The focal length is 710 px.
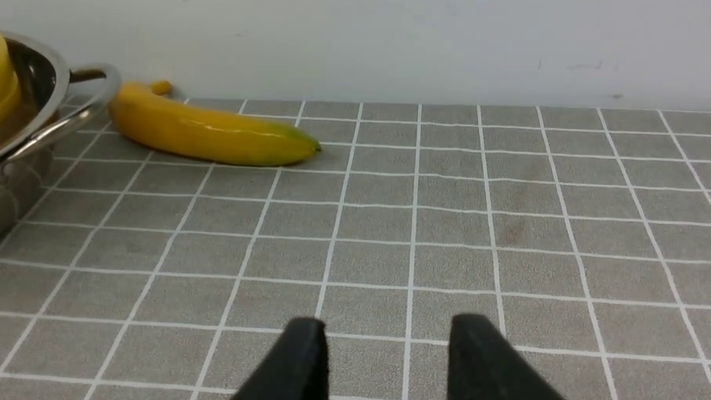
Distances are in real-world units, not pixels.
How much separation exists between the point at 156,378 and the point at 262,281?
0.247 feet

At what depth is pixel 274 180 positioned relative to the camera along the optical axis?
446mm

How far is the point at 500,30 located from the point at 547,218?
0.556 feet

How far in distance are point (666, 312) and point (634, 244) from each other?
0.179 ft

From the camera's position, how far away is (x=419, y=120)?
0.517 meters

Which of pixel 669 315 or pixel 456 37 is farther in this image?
pixel 456 37

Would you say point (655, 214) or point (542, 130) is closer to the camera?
point (655, 214)

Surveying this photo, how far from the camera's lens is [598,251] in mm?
386

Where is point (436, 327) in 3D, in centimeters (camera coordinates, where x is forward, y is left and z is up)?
(33.6, -3.8, -6.0)

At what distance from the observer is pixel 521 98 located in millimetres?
547

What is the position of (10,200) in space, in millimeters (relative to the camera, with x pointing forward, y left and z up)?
(386, 187, 0)

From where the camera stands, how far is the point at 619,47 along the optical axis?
20.34 inches

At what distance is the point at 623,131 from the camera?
0.500 meters

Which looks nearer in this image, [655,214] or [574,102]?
[655,214]

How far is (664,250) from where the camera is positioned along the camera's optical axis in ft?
1.269

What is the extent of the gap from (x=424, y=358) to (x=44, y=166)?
24.4cm

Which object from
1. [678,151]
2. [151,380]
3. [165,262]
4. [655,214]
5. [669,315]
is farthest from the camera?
[678,151]

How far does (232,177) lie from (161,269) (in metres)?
0.094

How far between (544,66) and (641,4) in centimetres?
7.8

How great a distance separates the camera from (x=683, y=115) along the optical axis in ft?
1.708

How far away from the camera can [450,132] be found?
1.645 feet

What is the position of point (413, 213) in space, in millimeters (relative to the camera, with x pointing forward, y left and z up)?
(416, -34, -8)

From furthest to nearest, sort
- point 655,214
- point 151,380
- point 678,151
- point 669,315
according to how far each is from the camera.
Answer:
point 678,151
point 655,214
point 669,315
point 151,380
